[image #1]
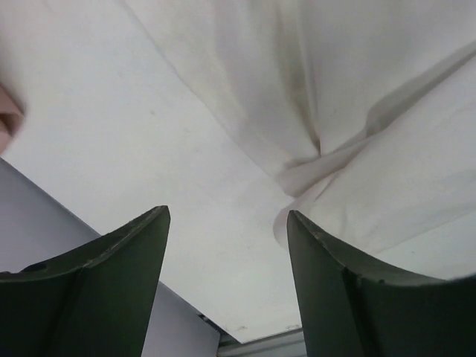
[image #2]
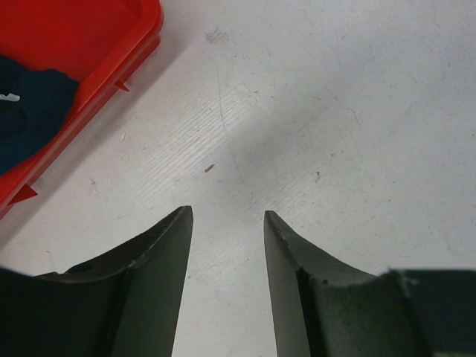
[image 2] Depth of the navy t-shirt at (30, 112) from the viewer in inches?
8 in
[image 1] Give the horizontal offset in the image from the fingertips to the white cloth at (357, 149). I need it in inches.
3 in to the right
